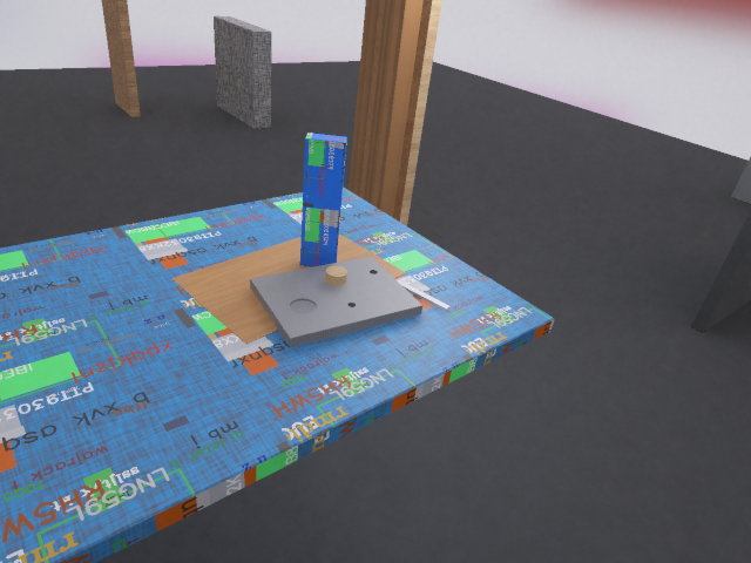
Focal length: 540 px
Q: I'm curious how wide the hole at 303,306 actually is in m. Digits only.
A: 0.040
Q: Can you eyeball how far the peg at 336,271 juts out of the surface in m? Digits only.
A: 0.017
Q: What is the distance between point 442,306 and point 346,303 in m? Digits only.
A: 0.157
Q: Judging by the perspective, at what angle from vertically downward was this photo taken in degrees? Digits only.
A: 59
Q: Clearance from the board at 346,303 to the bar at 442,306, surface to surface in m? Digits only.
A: 0.008
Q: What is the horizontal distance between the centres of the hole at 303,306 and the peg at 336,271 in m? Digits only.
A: 0.092
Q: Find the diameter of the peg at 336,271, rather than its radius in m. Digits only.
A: 0.034
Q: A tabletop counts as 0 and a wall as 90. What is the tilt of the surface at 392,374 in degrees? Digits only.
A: 0
